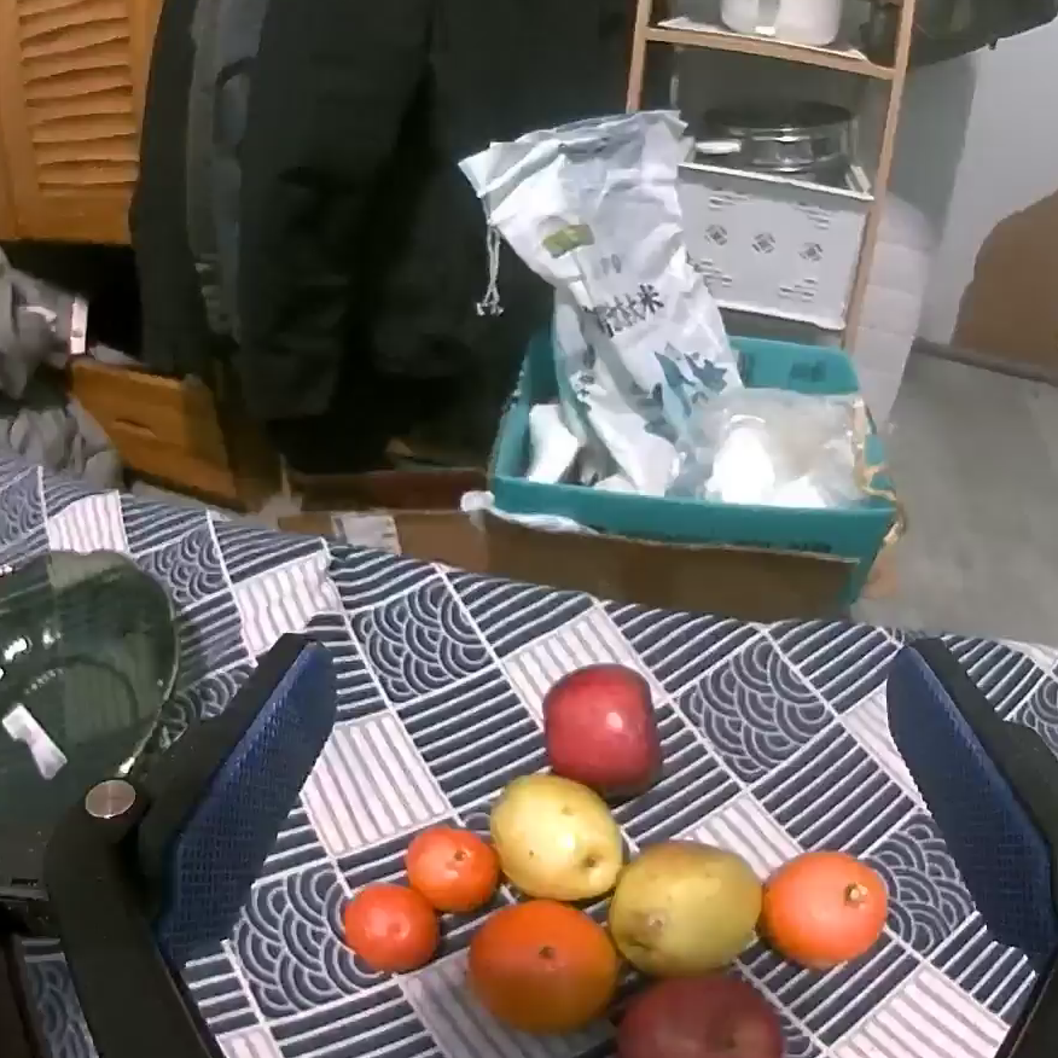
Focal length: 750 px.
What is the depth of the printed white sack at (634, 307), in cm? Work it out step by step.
True size: about 29.5 cm
Edges: (565, 126), (684, 436)
Size in pixels = sqrt((684 - 565)^2 + (436 - 126)^2) = 332 px
Depth = focal length * true size / size in pixels = 750 * 29.5 / 332 = 66.6 cm
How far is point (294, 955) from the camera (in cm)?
27.3
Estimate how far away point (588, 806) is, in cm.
31.6
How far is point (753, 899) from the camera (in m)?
0.293
